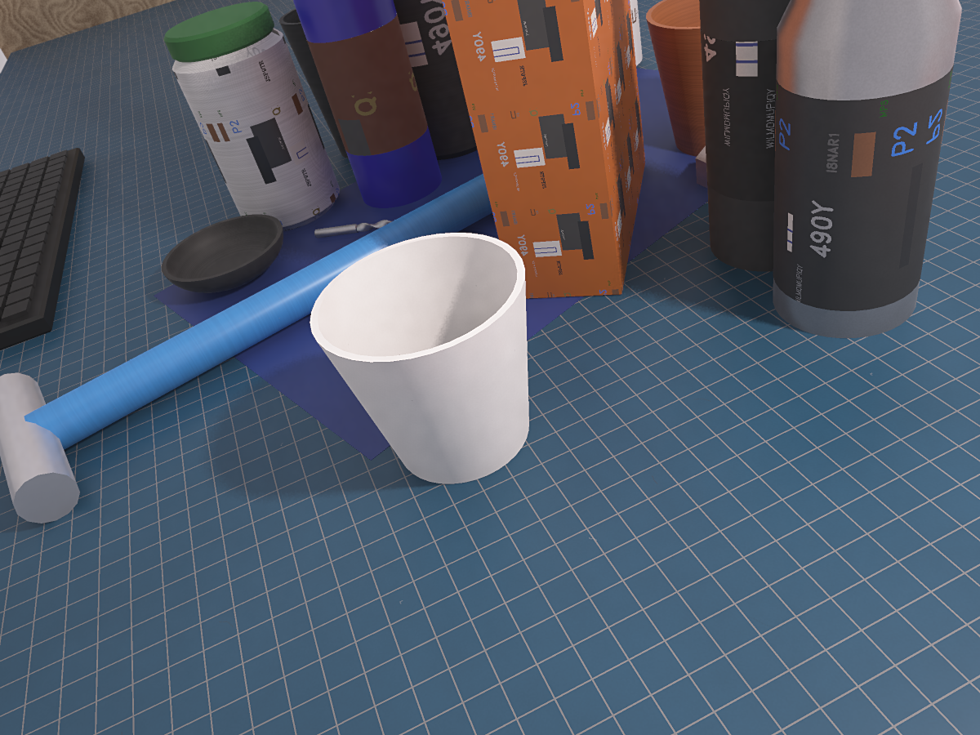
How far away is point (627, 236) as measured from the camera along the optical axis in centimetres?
42.5

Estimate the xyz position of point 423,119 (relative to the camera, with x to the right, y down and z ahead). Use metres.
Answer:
(-0.046, -0.170, 0.527)

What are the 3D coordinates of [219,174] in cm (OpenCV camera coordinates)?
(-23.5, -16.8, 66.9)

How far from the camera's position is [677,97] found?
0.48 metres

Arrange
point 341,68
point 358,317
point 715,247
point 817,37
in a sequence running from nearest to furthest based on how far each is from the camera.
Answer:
point 817,37 → point 358,317 → point 715,247 → point 341,68

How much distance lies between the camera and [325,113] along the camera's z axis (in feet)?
2.00

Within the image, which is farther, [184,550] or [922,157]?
[184,550]

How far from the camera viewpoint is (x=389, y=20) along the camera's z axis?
0.48 m

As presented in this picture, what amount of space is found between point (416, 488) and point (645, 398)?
10.7 centimetres

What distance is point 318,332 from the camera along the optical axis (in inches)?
11.44

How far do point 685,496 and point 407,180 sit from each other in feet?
1.07

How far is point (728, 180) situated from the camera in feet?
1.22

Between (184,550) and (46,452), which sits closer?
(184,550)

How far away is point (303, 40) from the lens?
56.3 cm

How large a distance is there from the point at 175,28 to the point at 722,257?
37.2 cm

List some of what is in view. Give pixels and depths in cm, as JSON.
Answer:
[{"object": "bowl", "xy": [224, 254], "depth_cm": 53.1}, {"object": "hammer", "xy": [182, 361], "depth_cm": 41.1}]

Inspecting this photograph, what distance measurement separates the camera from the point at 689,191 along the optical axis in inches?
18.49

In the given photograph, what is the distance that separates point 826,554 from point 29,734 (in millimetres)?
286
